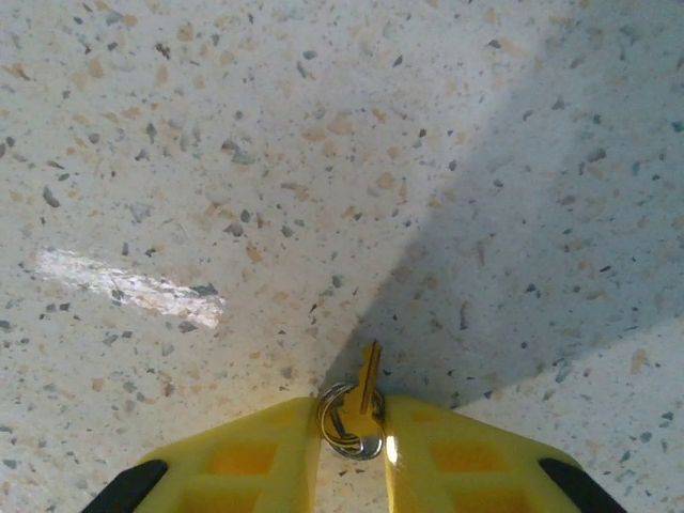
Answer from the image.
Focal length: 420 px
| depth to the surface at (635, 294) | 0.088 meters |
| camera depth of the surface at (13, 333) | 0.088 meters |
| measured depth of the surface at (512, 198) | 0.082 meters |
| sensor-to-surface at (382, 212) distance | 0.082 meters |
